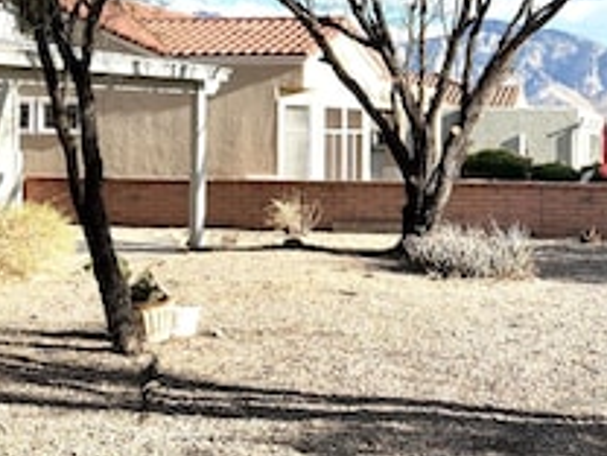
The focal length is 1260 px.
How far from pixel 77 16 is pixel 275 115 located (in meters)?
15.3

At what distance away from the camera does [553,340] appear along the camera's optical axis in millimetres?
10666

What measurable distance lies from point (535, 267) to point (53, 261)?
19.5 ft

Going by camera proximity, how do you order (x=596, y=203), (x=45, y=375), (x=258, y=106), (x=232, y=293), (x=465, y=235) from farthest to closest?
1. (x=258, y=106)
2. (x=596, y=203)
3. (x=465, y=235)
4. (x=232, y=293)
5. (x=45, y=375)

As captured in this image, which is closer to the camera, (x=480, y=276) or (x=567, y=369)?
(x=567, y=369)

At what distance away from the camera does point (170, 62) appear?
18933mm

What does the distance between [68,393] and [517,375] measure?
3.03m

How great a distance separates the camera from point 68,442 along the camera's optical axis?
718 centimetres

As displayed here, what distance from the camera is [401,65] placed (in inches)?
695

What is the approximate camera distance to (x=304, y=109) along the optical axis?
87.2 feet

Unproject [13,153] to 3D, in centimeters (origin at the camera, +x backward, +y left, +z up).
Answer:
(-2233, 474, 128)

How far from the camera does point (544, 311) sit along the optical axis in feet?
41.0

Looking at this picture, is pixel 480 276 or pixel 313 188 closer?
pixel 480 276

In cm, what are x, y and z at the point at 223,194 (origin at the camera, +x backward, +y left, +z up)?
(-2435, 145, 65)

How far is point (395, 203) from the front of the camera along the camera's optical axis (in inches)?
896

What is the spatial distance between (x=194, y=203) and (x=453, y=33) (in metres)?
4.72

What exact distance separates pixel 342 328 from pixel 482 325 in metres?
1.28

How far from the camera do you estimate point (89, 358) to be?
9.98 m

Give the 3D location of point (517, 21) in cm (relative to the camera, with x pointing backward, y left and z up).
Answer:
(-1732, -296, 286)

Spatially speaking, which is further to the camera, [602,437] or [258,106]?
[258,106]

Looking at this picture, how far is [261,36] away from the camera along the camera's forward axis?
26384mm

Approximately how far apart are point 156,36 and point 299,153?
3672mm

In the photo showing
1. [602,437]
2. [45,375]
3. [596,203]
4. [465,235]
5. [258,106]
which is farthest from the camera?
[258,106]
